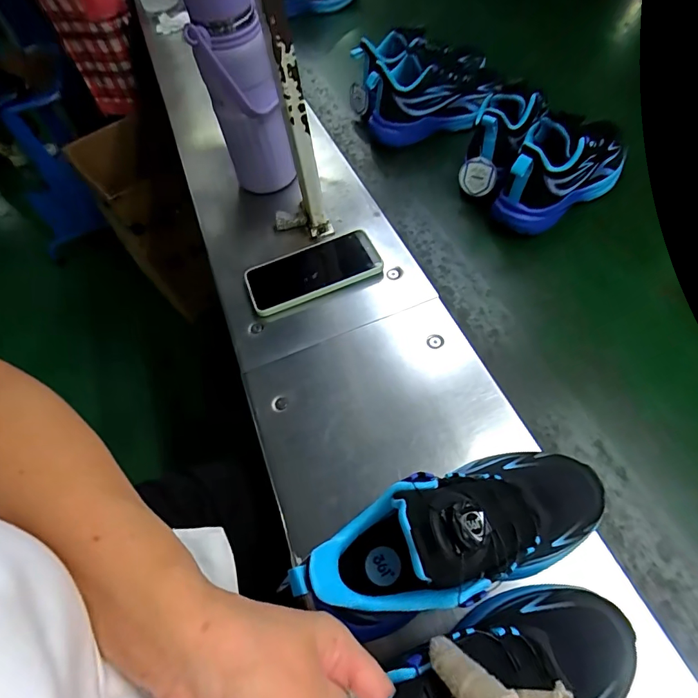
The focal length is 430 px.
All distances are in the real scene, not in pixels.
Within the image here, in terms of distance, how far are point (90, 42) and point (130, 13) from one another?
14.2 centimetres

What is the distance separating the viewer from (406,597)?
0.857 feet

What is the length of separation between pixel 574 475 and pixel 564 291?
27.8 centimetres

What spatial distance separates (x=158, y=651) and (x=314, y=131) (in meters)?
0.677

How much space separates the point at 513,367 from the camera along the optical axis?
18.09 inches

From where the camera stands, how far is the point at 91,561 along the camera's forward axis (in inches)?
8.07

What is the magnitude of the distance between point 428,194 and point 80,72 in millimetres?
1178

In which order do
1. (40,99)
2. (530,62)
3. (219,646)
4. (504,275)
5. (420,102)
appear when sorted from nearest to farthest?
(219,646) → (504,275) → (420,102) → (530,62) → (40,99)

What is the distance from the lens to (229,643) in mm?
188

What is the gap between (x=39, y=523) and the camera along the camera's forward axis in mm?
205

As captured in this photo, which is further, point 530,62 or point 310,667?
point 530,62

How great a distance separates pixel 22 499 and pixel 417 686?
8.76 inches

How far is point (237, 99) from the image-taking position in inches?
20.24

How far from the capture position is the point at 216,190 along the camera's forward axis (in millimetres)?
677

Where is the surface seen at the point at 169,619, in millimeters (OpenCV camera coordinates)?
(-81, 122, 193)

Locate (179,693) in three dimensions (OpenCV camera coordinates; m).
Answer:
(-0.075, 0.153, 0.190)

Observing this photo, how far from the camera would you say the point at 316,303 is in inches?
20.36

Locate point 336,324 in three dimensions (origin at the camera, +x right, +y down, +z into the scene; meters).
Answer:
(-0.014, -0.028, 0.491)

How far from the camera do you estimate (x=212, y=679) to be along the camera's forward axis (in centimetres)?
18.3

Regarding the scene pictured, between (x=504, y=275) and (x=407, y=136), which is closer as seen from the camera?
(x=504, y=275)

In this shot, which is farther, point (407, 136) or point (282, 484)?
point (407, 136)

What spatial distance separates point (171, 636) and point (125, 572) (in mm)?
37

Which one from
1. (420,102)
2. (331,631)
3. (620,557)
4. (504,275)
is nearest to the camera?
(331,631)
